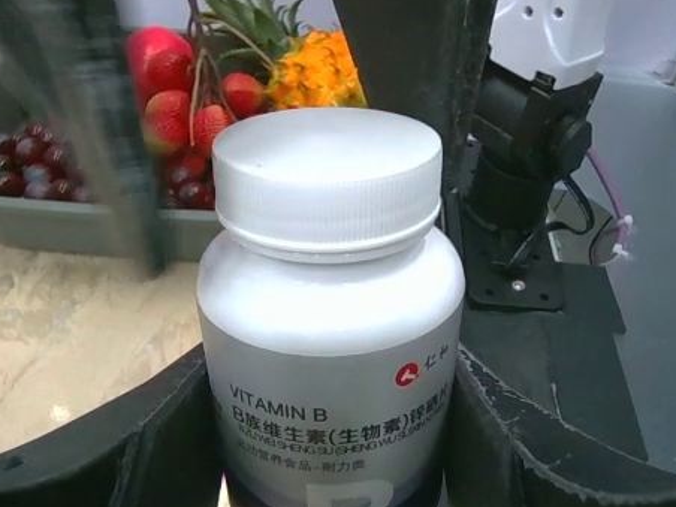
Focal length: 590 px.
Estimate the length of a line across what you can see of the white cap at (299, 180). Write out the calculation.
Real size ≈ 3.5 cm
Edges: (216, 180), (440, 180)
Size in the image = 440 − 216 = 224 px
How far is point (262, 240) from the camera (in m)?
0.088
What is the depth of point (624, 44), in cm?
66.4
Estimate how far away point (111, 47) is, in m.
0.069
